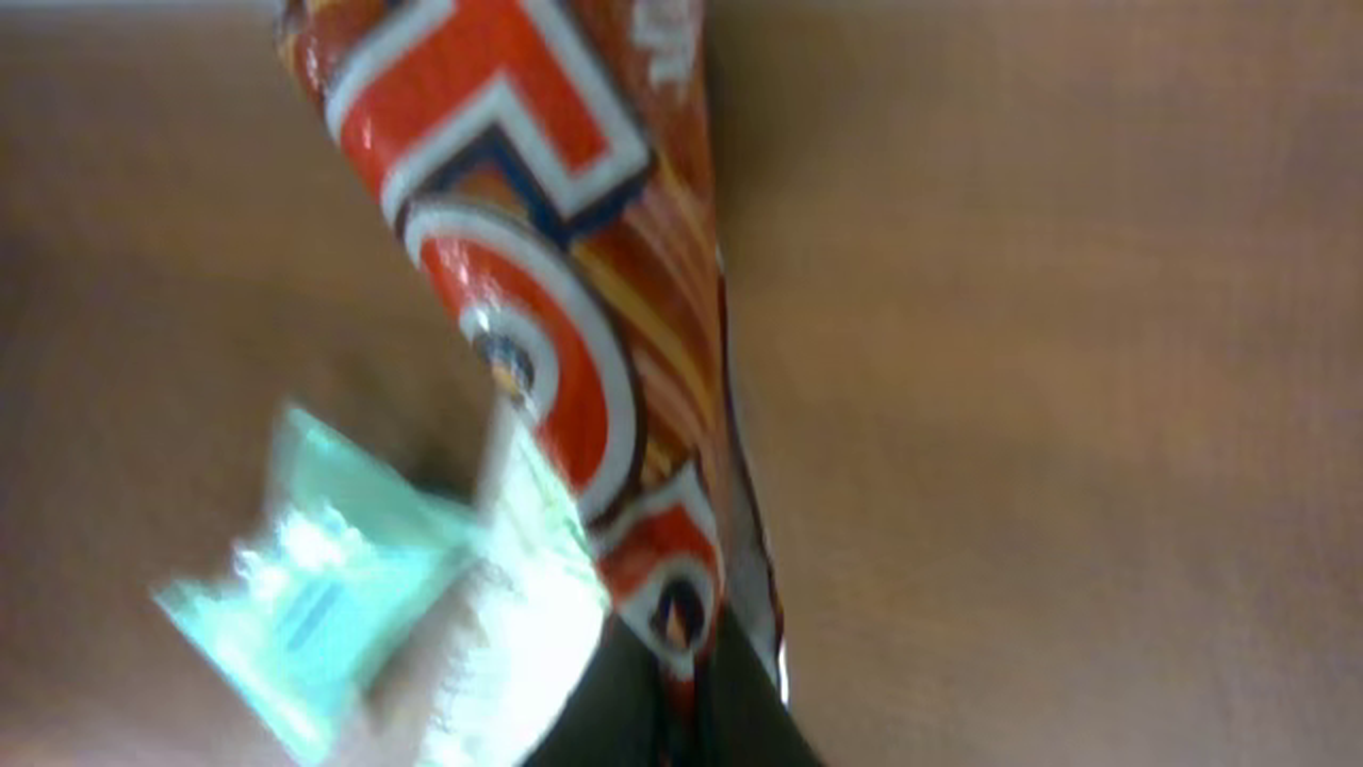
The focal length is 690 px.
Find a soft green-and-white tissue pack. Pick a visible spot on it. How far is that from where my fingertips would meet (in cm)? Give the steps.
Where the fingertips would meet: pixel (673, 634), depth ≈ 9.5 cm
Soft green-and-white tissue pack: pixel (367, 544), depth ≈ 25.6 cm
Ahead = object depth - fingertip depth = 25.6 - 9.5 = 16.1 cm
Right of the fingertips ≈ -11.5 cm
Down from the fingertips ≈ 2.6 cm
Total distance = √(ahead² + right² + down²) = √(16.1² + (-11.5)² + 2.6²) = 20.0 cm
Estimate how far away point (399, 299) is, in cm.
31.5
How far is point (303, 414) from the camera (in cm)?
33.2
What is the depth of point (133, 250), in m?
0.397
